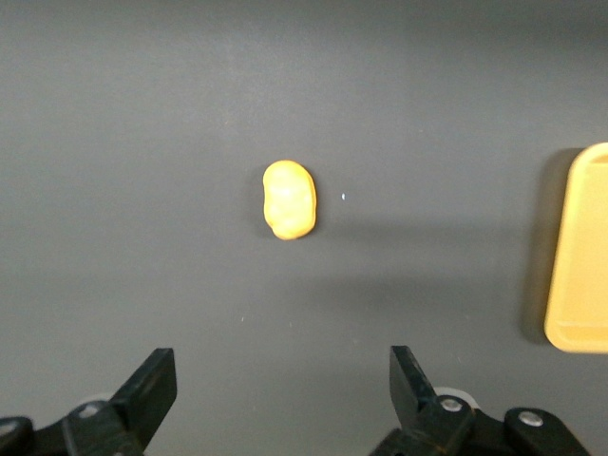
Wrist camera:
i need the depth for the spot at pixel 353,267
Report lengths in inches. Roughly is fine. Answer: approx. 19 in
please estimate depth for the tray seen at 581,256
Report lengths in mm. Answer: approx. 467 mm
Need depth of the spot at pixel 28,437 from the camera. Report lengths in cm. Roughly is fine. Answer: approx. 10 cm
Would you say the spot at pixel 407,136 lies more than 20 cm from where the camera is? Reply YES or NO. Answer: YES
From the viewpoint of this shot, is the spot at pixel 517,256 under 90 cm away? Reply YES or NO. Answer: YES
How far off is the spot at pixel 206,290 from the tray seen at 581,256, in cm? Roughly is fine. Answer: approx. 49 cm
